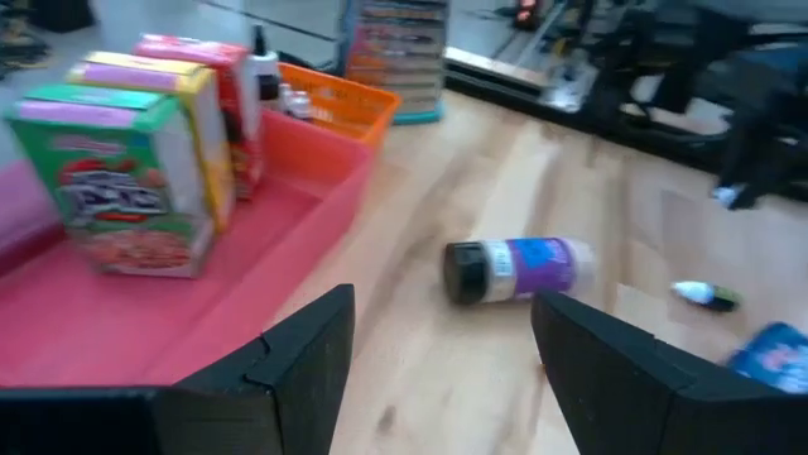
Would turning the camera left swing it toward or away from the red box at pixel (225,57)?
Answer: toward
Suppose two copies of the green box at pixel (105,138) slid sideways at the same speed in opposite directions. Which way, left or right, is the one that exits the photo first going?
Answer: left
